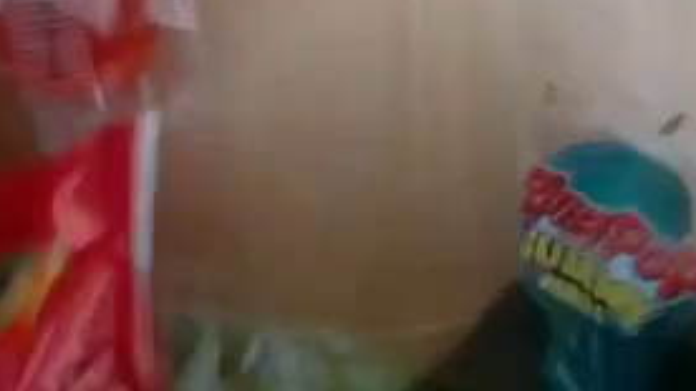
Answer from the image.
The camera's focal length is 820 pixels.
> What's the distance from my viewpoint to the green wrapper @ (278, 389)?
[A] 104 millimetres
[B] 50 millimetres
[A] 104 millimetres
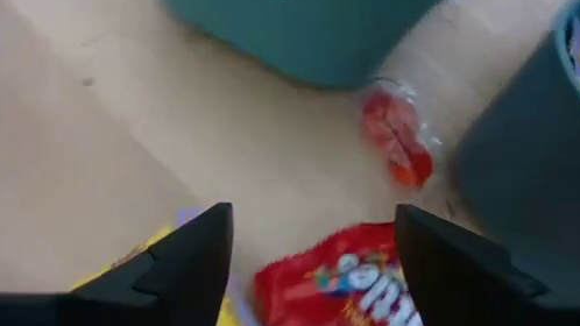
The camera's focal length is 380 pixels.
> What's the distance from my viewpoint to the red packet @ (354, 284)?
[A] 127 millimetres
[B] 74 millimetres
[A] 127 millimetres
